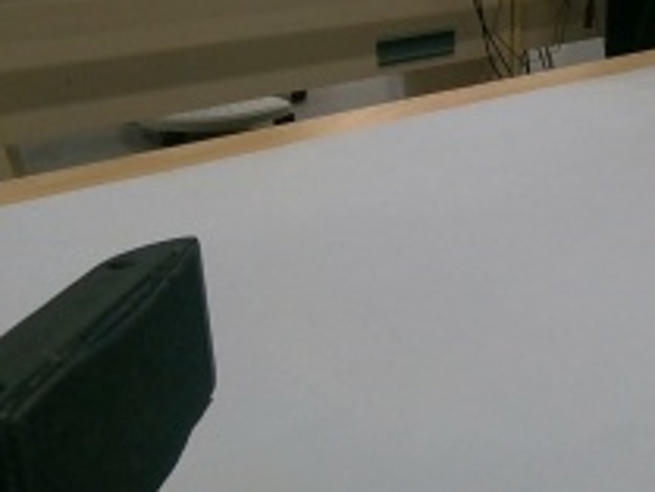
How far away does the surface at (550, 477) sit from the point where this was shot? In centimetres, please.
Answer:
approximately 19.5 centimetres
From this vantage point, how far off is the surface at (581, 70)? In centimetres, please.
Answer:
approximately 59.7 centimetres
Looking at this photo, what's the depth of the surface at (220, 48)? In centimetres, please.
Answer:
approximately 147.1 centimetres
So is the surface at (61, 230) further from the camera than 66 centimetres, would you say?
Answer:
nope
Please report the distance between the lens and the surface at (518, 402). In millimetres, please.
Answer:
approximately 223 millimetres
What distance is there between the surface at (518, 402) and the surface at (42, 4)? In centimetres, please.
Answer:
approximately 132.9 centimetres
